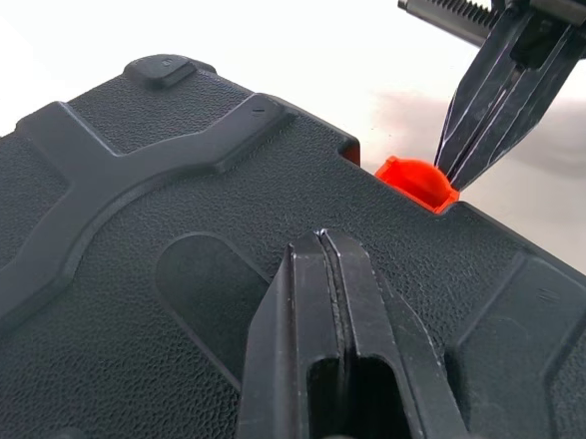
the spot at pixel (63,106) depth (from camera):
15 centimeters
the spot at pixel (214,145) z-depth:
13 centimeters
the spot at pixel (358,283) distance from the spot at pixel (548,84):
11 centimeters
the spot at pixel (205,186) distance to camera:
12 centimeters
closer one (the spot at pixel (358,283), the spot at pixel (548,84)):
the spot at pixel (358,283)
point-to-point distance the spot at pixel (188,216)–the spot at pixel (63,106):
8 centimeters
the spot at pixel (148,166) observed depth:
12 centimeters
